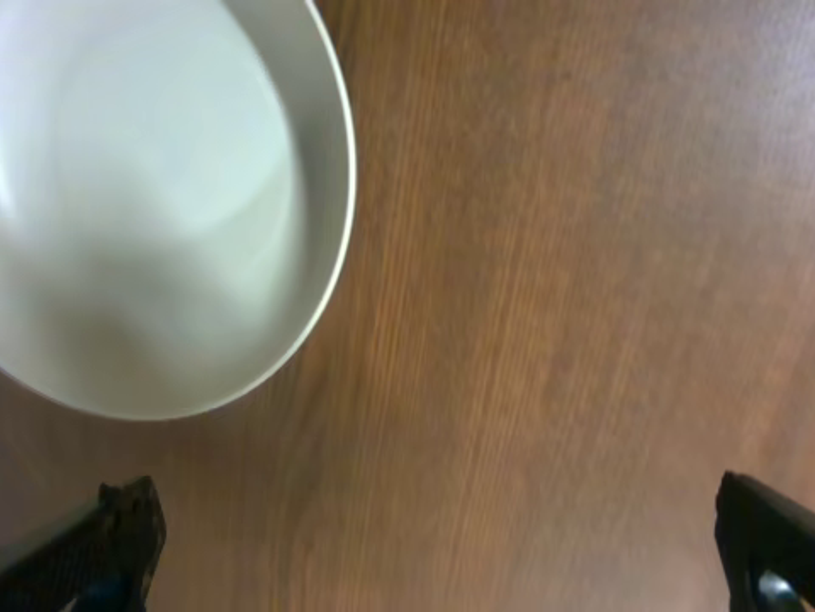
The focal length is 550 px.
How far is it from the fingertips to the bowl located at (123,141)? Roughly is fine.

228 mm.

